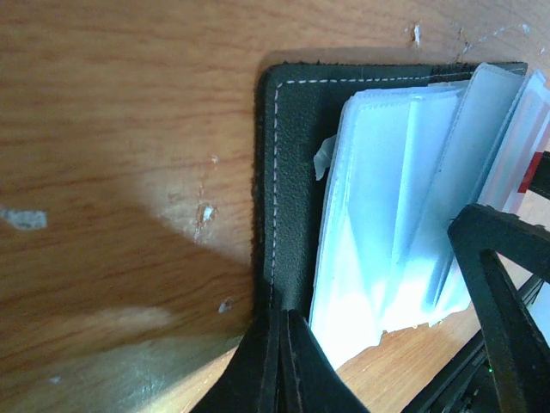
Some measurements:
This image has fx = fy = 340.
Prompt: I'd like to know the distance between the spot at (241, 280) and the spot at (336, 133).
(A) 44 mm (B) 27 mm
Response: A

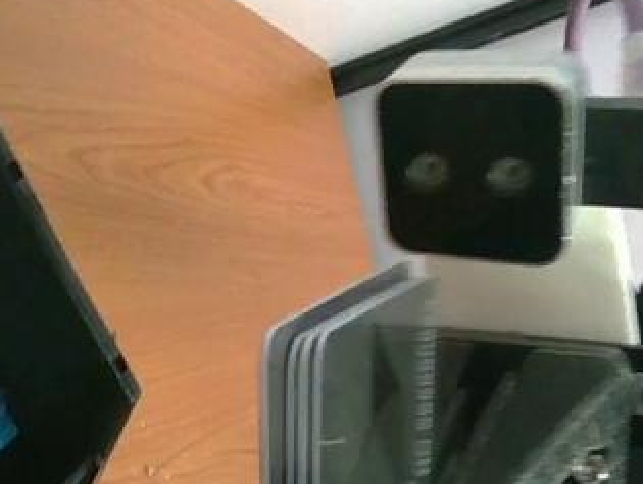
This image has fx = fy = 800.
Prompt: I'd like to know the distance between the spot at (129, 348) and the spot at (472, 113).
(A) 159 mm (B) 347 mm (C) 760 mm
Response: B

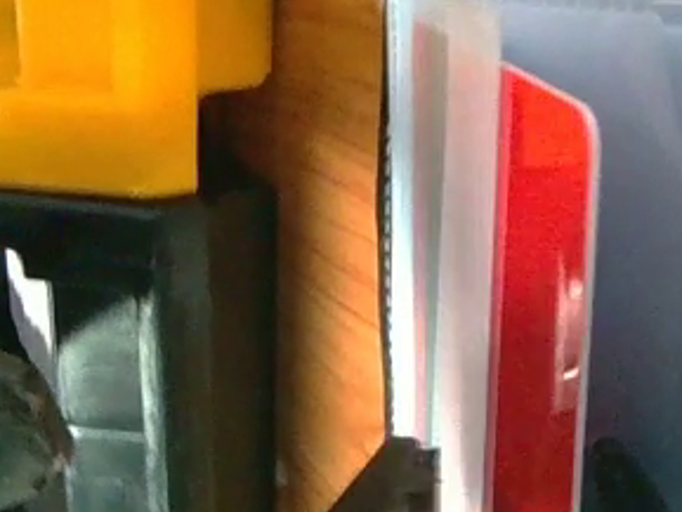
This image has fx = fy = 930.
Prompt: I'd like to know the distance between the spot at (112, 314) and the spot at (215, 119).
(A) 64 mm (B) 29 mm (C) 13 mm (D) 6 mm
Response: A

